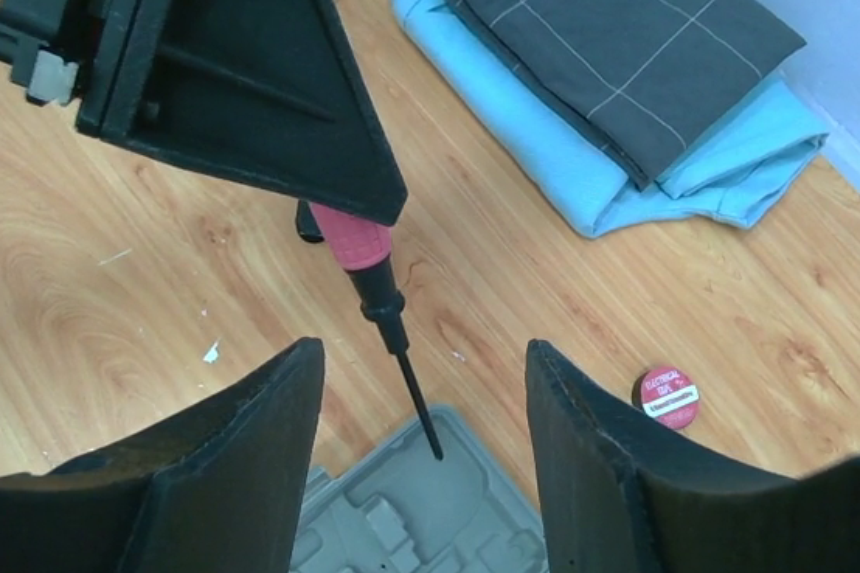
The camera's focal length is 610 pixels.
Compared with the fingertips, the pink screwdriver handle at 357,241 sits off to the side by 1 inch to the left.
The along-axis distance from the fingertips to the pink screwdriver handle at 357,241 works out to 2 inches.
